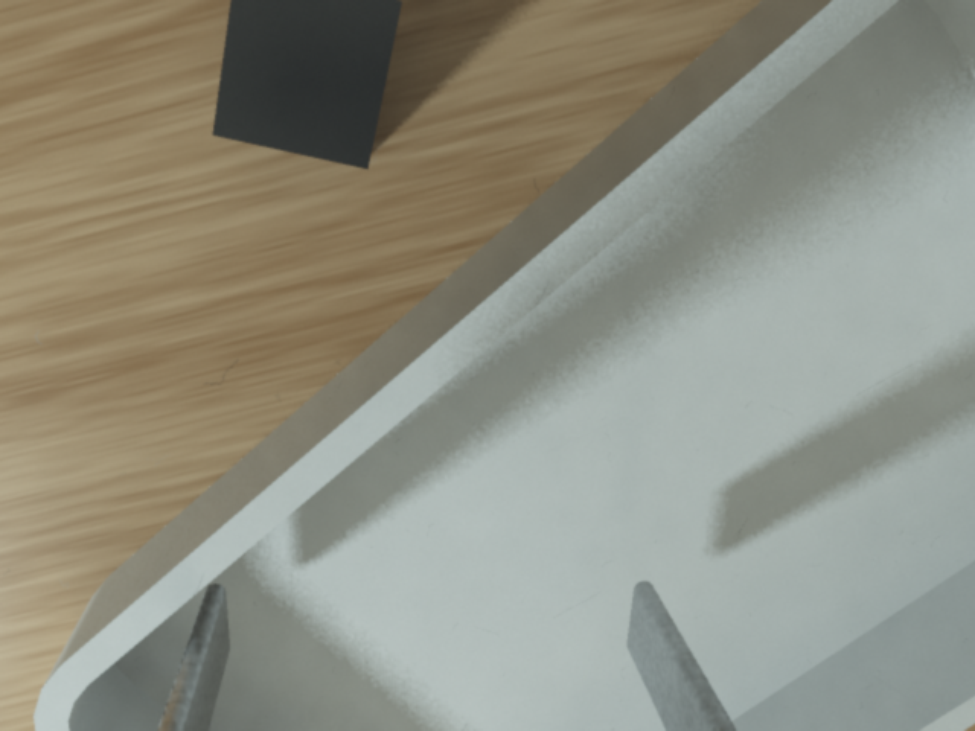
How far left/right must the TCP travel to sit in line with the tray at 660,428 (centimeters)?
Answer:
right: 4.3 cm
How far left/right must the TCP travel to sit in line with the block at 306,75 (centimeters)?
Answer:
left: 1.9 cm
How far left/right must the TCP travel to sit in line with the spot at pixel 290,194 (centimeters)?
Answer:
left: 2.4 cm
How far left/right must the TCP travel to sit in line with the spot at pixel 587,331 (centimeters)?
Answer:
right: 2.8 cm
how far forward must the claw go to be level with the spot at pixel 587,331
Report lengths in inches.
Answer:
~0.4 in
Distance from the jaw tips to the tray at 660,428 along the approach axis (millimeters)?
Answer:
~11 mm
